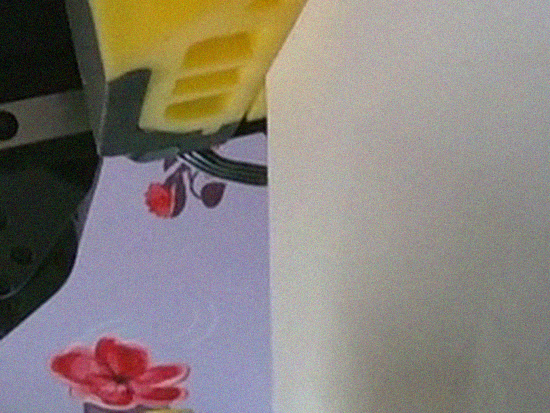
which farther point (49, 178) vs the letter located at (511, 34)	point (49, 178)
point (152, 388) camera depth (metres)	0.743
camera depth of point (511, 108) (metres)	0.063
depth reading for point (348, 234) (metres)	0.099
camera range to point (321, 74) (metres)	0.100
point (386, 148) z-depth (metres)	0.085
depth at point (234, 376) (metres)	0.745
